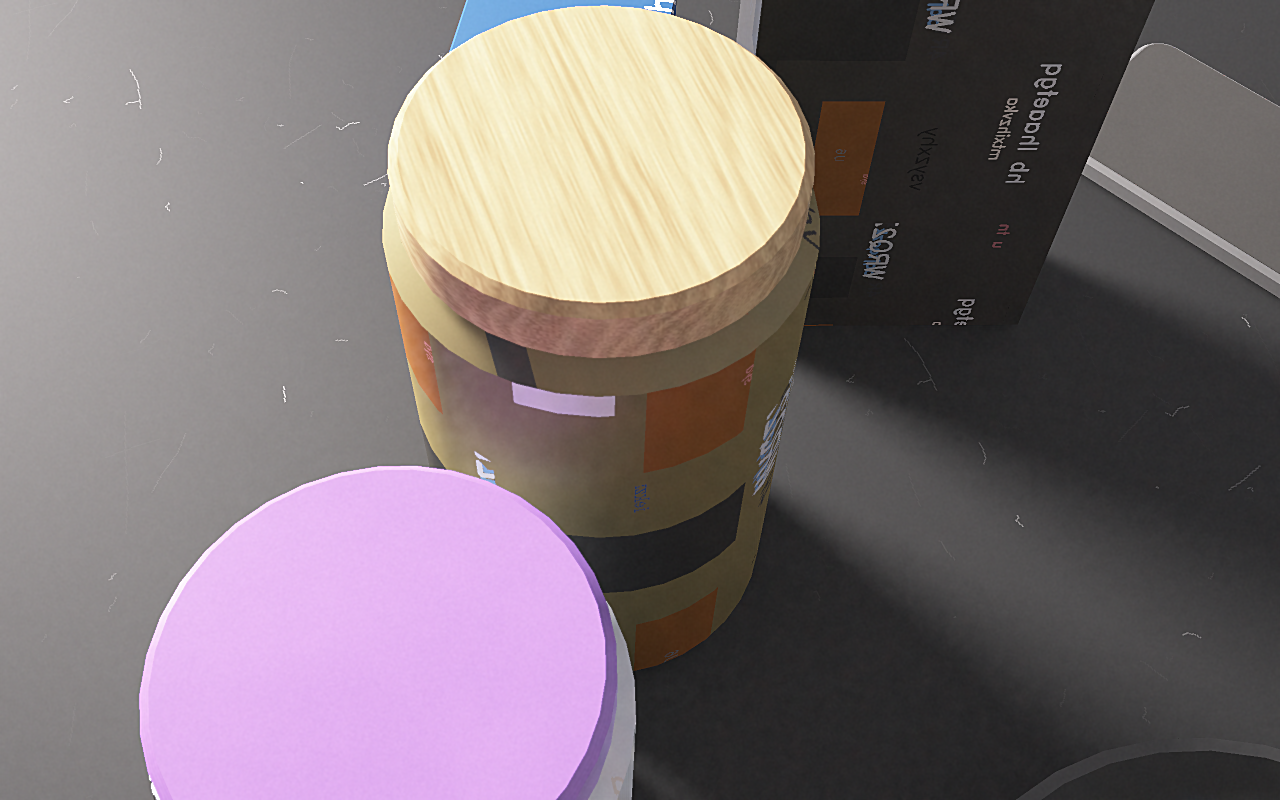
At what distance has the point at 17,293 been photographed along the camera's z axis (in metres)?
0.412

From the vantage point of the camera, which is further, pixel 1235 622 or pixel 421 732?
pixel 1235 622

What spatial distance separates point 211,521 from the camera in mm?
370

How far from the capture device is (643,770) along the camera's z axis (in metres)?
0.334

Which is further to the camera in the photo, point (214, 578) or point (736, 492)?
point (736, 492)

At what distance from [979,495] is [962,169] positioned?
92 mm

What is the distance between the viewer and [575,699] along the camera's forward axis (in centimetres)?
22.6

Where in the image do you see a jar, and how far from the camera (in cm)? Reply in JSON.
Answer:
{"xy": [609, 292], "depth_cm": 22.4}

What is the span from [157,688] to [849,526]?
0.203 meters

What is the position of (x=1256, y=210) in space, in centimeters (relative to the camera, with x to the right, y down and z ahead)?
(19.7, -6.1, 43.1)

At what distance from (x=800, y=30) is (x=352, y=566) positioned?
164 millimetres

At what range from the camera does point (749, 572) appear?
0.349 m

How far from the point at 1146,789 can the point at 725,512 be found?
11.7 cm

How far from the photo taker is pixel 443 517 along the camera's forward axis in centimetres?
24.4

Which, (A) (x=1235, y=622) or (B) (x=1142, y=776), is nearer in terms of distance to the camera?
(B) (x=1142, y=776)

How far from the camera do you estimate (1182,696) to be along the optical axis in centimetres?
34.8

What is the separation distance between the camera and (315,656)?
229 mm

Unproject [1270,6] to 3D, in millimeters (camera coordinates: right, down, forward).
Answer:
(233, -146, 499)
